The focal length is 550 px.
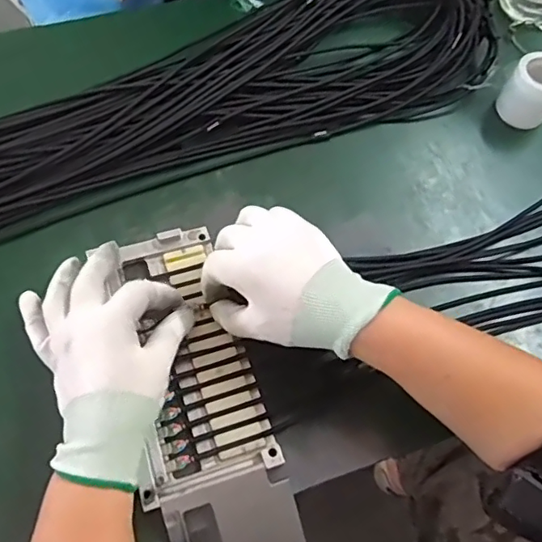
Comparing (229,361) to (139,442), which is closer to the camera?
(139,442)

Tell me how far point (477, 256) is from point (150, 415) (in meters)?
0.305

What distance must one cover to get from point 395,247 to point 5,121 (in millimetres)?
349

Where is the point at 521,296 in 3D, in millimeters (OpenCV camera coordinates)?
(212, 22, 468)

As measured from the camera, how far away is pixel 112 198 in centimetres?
47.6

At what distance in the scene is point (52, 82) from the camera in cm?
64.4

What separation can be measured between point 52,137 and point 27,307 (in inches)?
6.02

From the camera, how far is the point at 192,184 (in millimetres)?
495

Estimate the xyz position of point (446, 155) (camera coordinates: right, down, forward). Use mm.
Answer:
(166, -109, 525)

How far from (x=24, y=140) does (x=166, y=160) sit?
4.67 inches

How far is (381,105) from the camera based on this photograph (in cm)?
53.7

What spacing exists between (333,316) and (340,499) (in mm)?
684

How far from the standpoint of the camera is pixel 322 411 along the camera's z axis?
1.379ft

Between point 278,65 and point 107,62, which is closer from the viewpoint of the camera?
point 278,65

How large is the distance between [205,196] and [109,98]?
11.9 cm

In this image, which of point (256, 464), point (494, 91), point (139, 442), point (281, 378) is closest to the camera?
point (139, 442)

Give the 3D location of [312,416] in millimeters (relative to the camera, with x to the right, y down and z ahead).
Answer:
(31, 109, 417)

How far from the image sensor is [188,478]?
0.380 meters

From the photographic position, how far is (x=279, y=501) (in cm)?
38.2

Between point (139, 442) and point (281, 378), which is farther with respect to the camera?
point (281, 378)

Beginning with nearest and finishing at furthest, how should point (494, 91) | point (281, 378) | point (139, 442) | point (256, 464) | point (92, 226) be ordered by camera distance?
point (139, 442) < point (256, 464) < point (281, 378) < point (92, 226) < point (494, 91)

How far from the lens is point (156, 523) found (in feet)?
1.203

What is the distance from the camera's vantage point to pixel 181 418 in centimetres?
39.9
